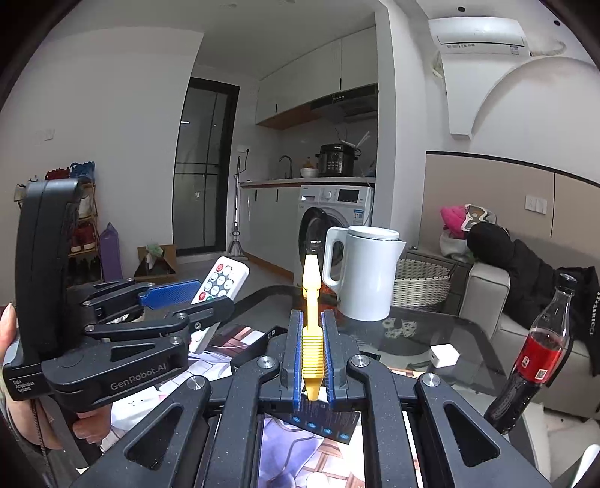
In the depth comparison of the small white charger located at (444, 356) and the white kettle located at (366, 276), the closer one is the small white charger.
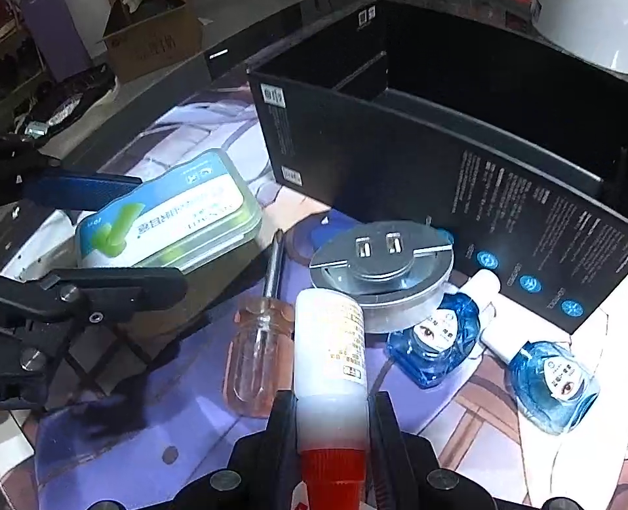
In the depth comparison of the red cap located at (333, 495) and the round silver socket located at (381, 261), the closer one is the red cap.
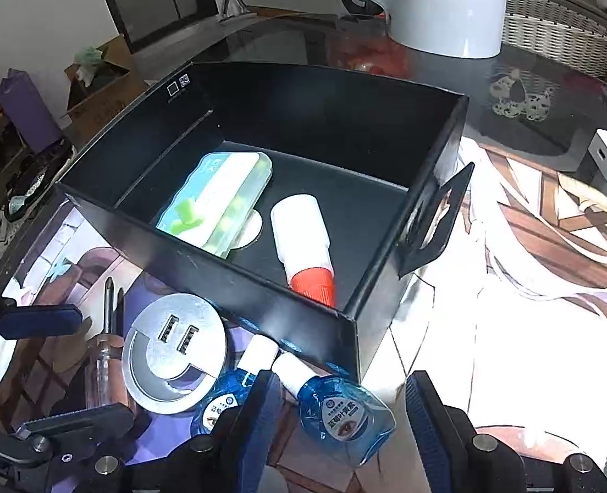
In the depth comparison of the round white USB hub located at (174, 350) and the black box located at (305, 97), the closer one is the round white USB hub.
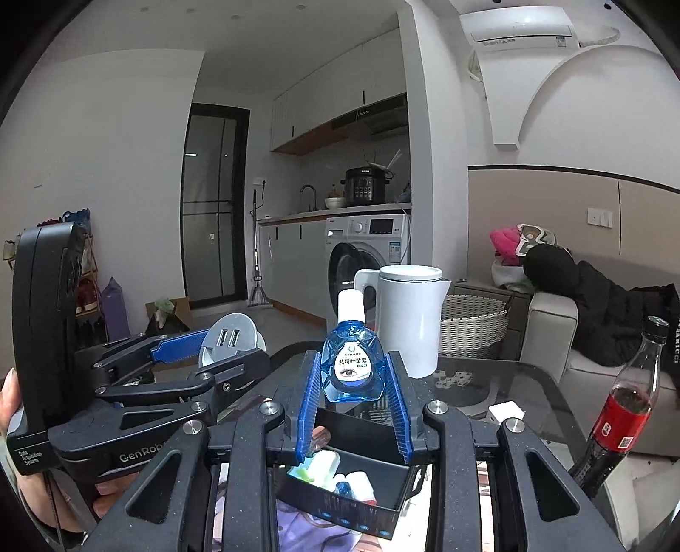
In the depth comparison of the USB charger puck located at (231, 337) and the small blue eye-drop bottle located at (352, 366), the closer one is the small blue eye-drop bottle.
